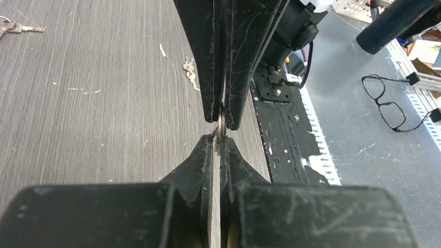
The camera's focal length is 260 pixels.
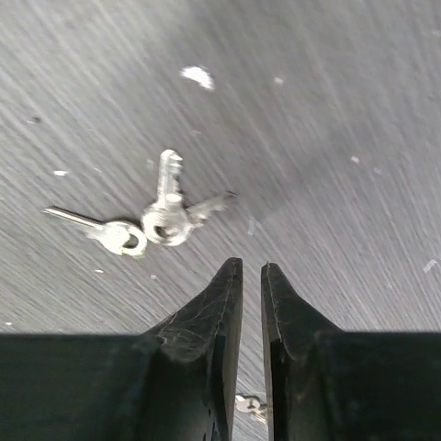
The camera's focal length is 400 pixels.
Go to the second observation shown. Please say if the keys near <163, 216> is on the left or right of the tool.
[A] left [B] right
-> A
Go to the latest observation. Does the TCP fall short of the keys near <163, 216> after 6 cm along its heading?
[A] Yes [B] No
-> B
